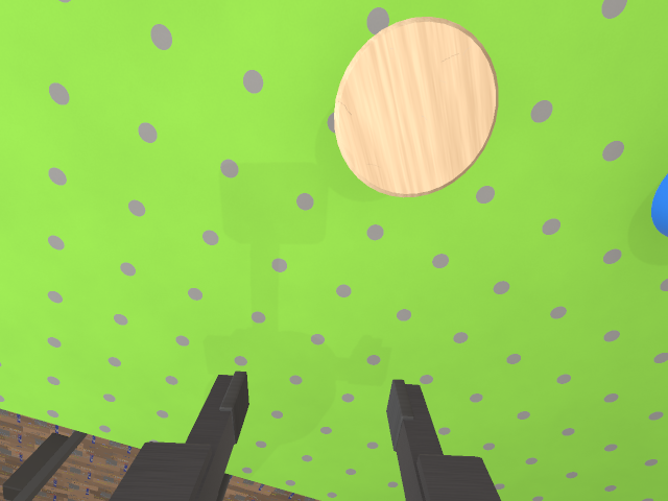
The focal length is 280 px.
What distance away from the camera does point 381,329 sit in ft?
0.575

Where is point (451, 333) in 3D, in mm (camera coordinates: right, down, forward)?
(74, 53, 174)

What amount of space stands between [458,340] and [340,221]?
11.0 cm

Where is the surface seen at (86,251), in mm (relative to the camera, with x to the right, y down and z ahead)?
(-144, 0, 160)

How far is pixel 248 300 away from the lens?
0.170 m

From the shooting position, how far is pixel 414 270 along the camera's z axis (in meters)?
0.158

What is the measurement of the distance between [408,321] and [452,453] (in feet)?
0.456

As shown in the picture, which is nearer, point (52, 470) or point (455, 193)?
point (455, 193)

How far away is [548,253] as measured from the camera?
0.492 ft

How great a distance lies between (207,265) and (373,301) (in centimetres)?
10.1

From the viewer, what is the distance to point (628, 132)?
0.125 m

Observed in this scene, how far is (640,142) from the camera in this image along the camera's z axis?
4.98 inches

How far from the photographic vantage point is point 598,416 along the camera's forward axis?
200 mm

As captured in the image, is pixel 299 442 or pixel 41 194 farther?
pixel 299 442

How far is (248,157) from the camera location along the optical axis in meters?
0.136

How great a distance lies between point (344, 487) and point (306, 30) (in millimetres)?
335

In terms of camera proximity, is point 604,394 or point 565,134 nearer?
point 565,134
